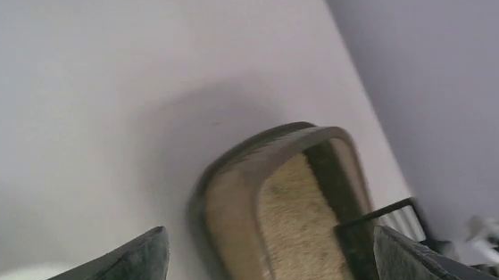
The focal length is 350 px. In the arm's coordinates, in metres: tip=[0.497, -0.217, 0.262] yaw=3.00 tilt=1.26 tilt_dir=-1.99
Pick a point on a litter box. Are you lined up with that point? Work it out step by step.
Litter box: pixel (246, 244)
Where the gripper would land, going straight down: (102, 266)
Offset right in the image ≈ 0.101 m
Offset up in the image ≈ 0.019 m
Image right, in the arm's axes = (cos(yaw), sin(yaw)) = (cos(3.00), sin(3.00)) = (-0.990, 0.141)
Image up, in the arm's axes = (-sin(yaw), cos(yaw)) = (-0.141, -0.990)
Move = offset right × image right + offset up × image up = 0.101 × (-0.990, 0.141) + 0.019 × (-0.141, -0.990) = (-0.103, -0.005) m
Target = tip + move = (0.497, -0.217) + (-0.103, -0.005) = (0.394, -0.222) m
Distance to move = √((-0.103)² + (-0.005)²) = 0.103 m
Lined up (within 0.02 m)? 0.103 ≥ 0.02, so no
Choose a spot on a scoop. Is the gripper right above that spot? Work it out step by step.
Scoop: pixel (358, 253)
Where the gripper would land, going straight down: (102, 266)
Offset right in the image ≈ 0.228 m
Offset up in the image ≈ 0.016 m
Image right, in the arm's axes = (cos(yaw), sin(yaw)) = (cos(3.00), sin(3.00)) = (-0.990, 0.141)
Image up, in the arm's axes = (-sin(yaw), cos(yaw)) = (-0.141, -0.990)
Move = offset right × image right + offset up × image up = 0.228 × (-0.990, 0.141) + 0.016 × (-0.141, -0.990) = (-0.228, 0.016) m
Target = tip + move = (0.497, -0.217) + (-0.228, 0.016) = (0.269, -0.201) m
Distance to move = √((-0.228)² + 0.016²) = 0.229 m
Lined up (within 0.02 m)? 0.229 ≥ 0.02, so no
